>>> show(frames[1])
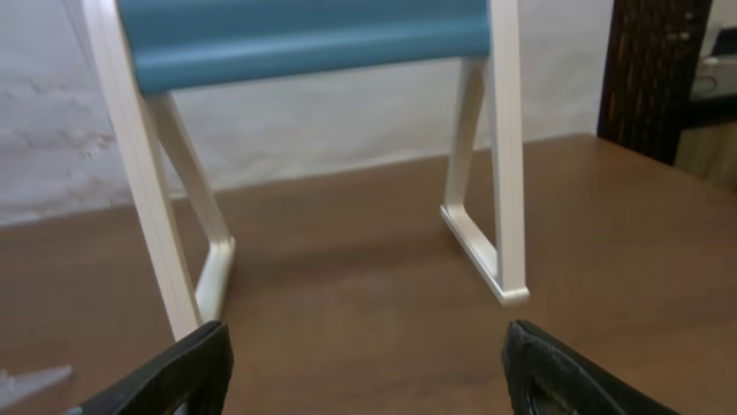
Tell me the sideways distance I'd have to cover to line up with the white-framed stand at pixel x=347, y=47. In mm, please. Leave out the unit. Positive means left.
18
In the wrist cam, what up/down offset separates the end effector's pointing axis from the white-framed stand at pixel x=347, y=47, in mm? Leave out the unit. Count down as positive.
-48
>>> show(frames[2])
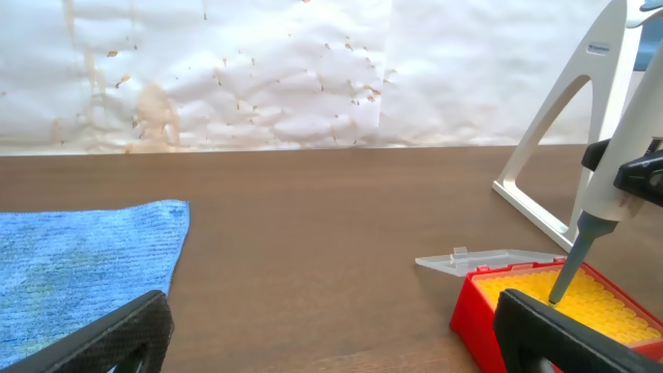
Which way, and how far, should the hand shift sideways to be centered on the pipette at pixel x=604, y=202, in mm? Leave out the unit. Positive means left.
-171
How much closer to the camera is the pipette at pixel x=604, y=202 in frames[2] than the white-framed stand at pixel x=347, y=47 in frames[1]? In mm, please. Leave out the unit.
62
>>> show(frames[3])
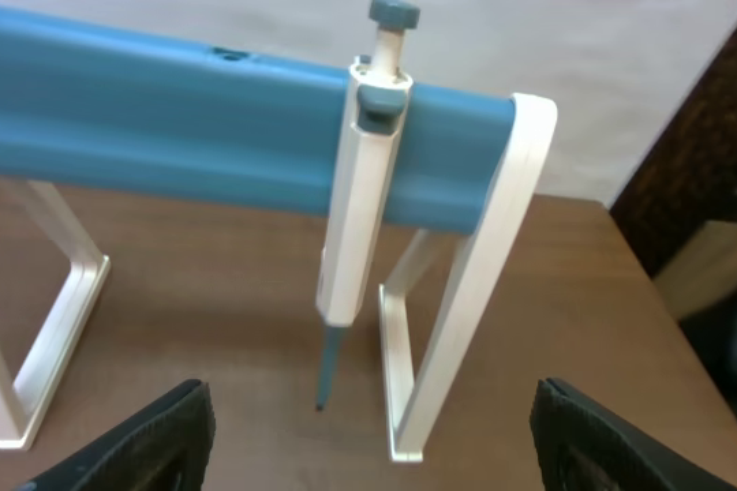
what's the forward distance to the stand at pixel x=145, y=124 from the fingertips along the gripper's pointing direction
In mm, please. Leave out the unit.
124
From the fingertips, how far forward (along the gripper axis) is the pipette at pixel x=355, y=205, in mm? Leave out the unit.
115
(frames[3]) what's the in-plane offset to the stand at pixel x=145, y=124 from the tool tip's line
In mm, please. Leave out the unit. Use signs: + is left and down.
103, -29
